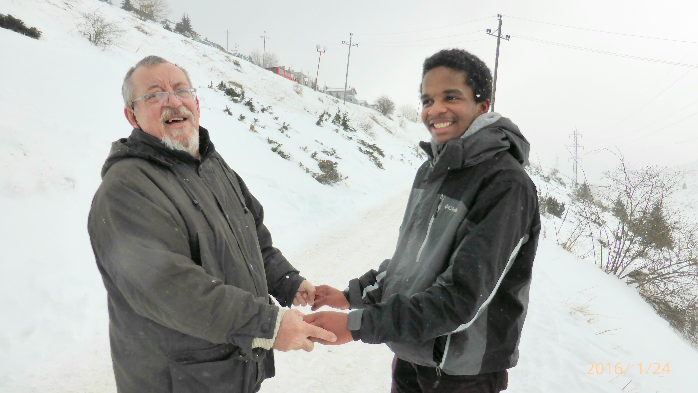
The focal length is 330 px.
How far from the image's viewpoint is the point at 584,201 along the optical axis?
7.53m

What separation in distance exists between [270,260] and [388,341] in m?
1.08

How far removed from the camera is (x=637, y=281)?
21.3 feet

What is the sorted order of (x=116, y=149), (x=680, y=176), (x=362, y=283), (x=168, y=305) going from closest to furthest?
1. (x=168, y=305)
2. (x=116, y=149)
3. (x=362, y=283)
4. (x=680, y=176)

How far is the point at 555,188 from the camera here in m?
24.2

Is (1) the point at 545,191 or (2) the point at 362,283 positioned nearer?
(2) the point at 362,283

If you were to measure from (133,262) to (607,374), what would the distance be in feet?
13.6

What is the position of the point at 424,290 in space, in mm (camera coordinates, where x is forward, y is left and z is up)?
(1453, -334, -413)

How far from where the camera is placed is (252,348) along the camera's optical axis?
1417mm

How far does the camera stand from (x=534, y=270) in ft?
18.7

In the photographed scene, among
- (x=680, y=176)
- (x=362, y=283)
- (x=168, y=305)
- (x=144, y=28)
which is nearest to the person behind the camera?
(x=168, y=305)

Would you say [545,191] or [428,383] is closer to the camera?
[428,383]

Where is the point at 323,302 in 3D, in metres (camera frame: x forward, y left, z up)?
(2.18, 0.17, -0.70)

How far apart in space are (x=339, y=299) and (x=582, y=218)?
16430 millimetres

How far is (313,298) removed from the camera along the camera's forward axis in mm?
2209

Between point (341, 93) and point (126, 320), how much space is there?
166 ft

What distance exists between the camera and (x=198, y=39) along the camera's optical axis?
29.3 meters

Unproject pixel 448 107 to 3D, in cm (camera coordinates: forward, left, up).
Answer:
(158, -48, 43)

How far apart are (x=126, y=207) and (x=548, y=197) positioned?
50.5 ft

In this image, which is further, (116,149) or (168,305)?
(116,149)

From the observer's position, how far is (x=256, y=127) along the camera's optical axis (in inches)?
427

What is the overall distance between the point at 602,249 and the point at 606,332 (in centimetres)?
626

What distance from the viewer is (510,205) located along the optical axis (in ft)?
4.22
